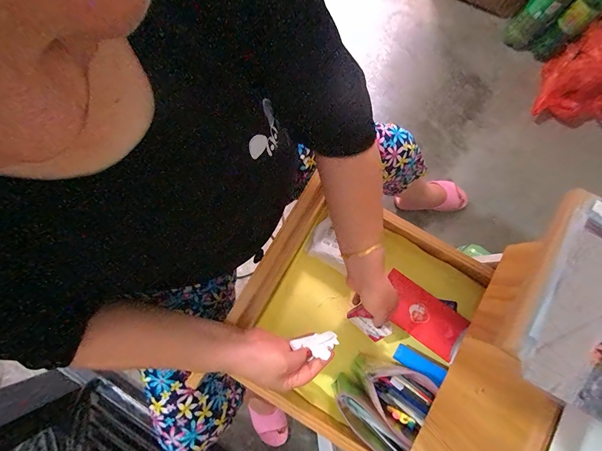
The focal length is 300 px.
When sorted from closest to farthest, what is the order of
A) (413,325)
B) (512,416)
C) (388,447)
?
(512,416) → (388,447) → (413,325)

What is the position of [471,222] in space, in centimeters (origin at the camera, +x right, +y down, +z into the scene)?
(58.0, -1.1, 101.1)

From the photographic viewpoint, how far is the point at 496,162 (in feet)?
3.500

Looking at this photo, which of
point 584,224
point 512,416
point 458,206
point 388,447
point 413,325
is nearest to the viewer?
point 584,224

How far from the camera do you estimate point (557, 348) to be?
22.3 cm

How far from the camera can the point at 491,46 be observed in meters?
1.109

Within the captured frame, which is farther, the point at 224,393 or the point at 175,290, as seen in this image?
the point at 224,393

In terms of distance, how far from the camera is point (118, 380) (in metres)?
0.906

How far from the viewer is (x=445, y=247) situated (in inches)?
18.55

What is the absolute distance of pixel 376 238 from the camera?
1.274 feet

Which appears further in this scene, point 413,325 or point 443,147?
point 443,147

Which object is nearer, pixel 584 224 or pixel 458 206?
pixel 584 224

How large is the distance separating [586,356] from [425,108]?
3.529ft

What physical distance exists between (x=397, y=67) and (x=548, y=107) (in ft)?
1.829

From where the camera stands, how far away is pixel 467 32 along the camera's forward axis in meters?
1.120

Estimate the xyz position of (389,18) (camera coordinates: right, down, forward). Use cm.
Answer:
(34.5, -80.8, 115.8)

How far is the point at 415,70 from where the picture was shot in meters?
1.131

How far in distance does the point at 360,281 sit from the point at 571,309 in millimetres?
227

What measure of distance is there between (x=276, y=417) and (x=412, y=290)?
64.4 centimetres

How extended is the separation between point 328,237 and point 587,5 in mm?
1132

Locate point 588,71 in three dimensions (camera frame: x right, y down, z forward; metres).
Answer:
(0.915, -0.491, 0.946)

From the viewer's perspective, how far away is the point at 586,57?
0.933 m

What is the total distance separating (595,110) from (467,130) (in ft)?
1.312
